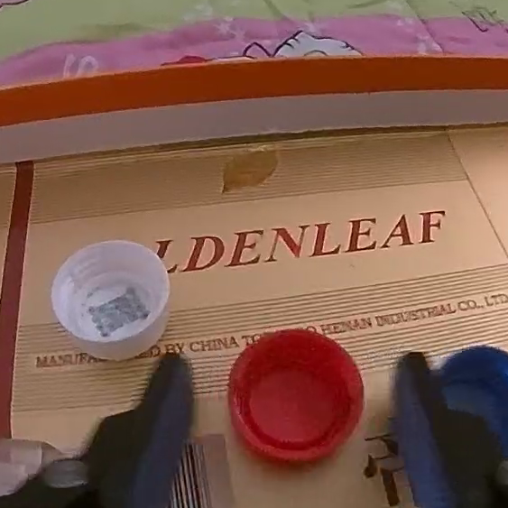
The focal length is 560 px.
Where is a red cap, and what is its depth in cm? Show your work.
Location: (295, 392)
Edge pixels: (295, 328), (295, 466)
Size in the image = 466 - 328 = 138 px
Actual size: about 3.1 cm
Depth = focal length * actual size / size in the image = 560 * 3.1 / 138 = 12.6 cm
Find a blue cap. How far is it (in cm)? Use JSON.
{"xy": [498, 391], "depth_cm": 12.3}
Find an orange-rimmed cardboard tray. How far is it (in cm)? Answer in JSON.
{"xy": [303, 80], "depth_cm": 16.9}
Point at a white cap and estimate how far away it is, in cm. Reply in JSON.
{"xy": [112, 300], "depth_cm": 13.2}
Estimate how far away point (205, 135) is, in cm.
17.6
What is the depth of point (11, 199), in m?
0.160
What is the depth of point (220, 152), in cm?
17.8
